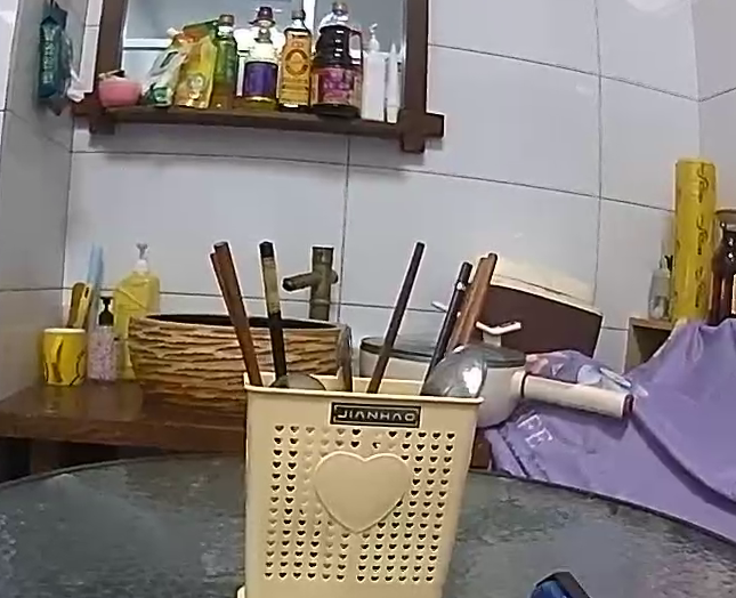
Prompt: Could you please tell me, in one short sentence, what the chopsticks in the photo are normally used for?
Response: Chopsticks are normally used for picking up and eating food.

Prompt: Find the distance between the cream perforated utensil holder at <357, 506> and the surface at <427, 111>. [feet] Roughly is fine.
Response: About 4 ft, straight-line.

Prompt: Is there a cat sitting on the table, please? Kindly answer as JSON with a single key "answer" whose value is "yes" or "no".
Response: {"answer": "no"}

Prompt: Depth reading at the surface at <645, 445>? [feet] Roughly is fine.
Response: I'd say 3 ft.

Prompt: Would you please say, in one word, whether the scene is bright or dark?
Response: Bright

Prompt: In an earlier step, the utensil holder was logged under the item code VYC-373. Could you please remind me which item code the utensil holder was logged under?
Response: Item code VYC-373

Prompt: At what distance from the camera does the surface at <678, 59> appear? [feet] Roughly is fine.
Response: 5 ft, roughly.

